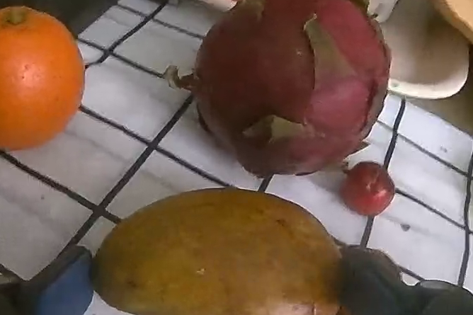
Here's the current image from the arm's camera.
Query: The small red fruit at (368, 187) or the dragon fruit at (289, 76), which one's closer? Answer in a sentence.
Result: Of the dragon fruit at (289, 76) and the small red fruit at (368, 187), the camera is closer to the dragon fruit.
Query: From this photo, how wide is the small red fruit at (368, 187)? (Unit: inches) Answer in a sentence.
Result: The width of the small red fruit at (368, 187) is 0.8 in.
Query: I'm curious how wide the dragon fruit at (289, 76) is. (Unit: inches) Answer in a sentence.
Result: A gripper closing on the dragon fruit at (289, 76) needs an opening of about 2.8 in.
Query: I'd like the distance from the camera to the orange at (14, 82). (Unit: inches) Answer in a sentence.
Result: Looking through the camera, the orange at (14, 82) is about 6.5 in away.
